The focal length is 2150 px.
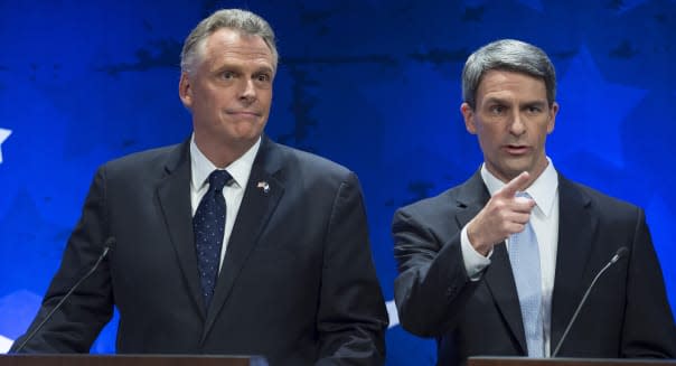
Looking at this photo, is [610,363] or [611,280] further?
[611,280]

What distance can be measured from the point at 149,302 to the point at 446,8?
8.97 ft

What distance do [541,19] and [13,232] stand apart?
2395 mm

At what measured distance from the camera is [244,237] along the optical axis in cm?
596

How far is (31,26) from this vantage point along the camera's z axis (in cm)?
903

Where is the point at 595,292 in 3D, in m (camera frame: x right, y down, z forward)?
(0.72, 0.30, 5.96)

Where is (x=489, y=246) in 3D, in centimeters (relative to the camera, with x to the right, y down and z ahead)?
(38, 16, 539)

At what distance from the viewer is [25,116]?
8.98 metres

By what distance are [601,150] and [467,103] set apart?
5.35 feet

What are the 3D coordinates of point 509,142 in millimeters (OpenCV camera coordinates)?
(491, -115, 6129)

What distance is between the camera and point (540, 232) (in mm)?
6156

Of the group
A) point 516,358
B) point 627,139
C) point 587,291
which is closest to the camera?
point 516,358

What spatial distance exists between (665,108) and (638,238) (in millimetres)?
1913

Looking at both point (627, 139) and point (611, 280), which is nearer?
point (611, 280)

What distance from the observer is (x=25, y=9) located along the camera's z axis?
910cm

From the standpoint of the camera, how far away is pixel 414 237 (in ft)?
20.5

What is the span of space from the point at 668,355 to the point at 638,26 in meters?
2.37

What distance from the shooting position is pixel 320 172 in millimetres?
6297

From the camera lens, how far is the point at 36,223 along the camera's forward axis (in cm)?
890

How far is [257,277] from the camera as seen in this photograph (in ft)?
19.4

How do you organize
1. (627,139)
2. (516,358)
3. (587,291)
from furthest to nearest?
(627,139) → (587,291) → (516,358)

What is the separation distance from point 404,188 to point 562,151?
0.67 metres
